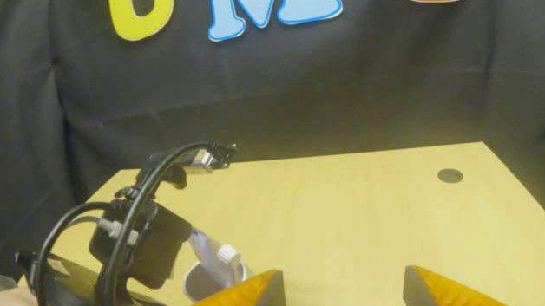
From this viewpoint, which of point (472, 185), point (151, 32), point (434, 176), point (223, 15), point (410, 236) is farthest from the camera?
point (151, 32)

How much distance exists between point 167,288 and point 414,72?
658 millimetres

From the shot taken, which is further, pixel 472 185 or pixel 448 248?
pixel 472 185

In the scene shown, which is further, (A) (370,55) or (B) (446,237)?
(A) (370,55)

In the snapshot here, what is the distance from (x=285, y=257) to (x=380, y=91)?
42.9cm

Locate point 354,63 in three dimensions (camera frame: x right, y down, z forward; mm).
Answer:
(166, -217, 544)

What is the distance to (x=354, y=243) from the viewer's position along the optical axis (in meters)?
0.377

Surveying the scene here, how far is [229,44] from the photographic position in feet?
2.059

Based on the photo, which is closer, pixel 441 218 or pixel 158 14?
pixel 441 218

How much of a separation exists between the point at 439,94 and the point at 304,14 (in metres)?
0.357

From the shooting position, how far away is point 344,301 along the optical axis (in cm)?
28.4

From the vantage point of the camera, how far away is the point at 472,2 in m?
0.374

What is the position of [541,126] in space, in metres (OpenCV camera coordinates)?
(0.587, -0.071, 0.400)

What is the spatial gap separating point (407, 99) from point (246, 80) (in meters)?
0.381

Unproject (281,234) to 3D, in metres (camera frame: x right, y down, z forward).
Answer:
(0.010, 0.150, 0.436)

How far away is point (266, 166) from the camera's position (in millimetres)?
671

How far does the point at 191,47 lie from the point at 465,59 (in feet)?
2.166

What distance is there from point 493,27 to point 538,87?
0.185 m

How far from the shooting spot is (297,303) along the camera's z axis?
11.72 inches

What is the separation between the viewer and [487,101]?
18.34 inches

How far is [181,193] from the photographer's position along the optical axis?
0.634 meters

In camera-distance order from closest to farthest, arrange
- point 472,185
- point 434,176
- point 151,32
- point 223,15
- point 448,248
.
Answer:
point 448,248 → point 472,185 → point 434,176 → point 223,15 → point 151,32

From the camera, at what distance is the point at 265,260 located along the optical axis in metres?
0.386
